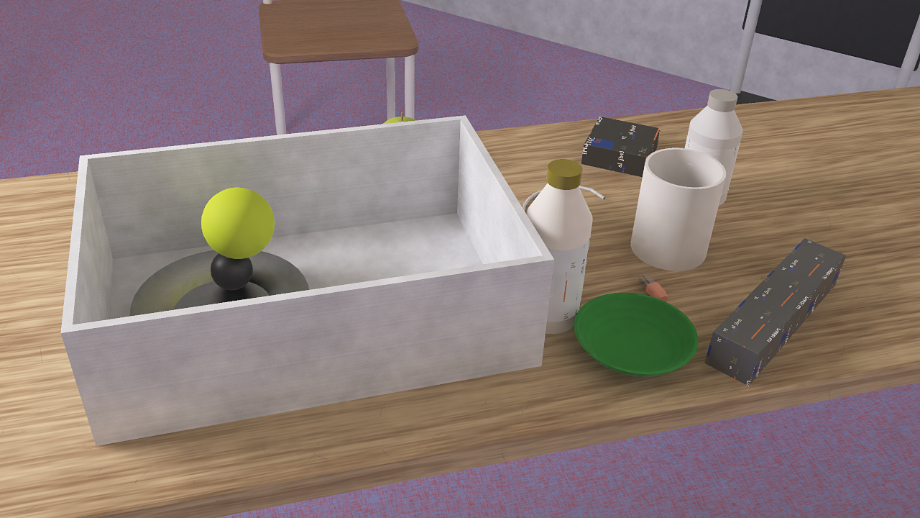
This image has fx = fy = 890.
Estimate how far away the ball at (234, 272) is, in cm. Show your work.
Actual size ≈ 3.7 cm
Opposite edges: (211, 269), (250, 275)
Size in the image = √((250 − 211)² + (275 − 269)²) = 39 px
Depth = focal length × actual size / size in the image = 890 × 3.7 / 39 = 84.4 cm
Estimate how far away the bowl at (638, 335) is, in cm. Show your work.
Actual size ≈ 11.1 cm
Opposite edges: (574, 324), (697, 345)
Size in the image = √((697 − 574)² + (345 − 324)²) = 125 px
Depth = focal length × actual size / size in the image = 890 × 11.1 / 125 = 79.0 cm
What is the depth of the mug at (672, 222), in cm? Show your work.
Actual size ≈ 12.8 cm
Opposite edges: (661, 268), (690, 150)
Size in the image = √((690 − 661)² + (268 − 150)²) = 122 px
Depth = focal length × actual size / size in the image = 890 × 12.8 / 122 = 93.4 cm
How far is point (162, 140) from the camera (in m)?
2.954
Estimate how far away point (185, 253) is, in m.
0.913
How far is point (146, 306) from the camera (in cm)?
82.3
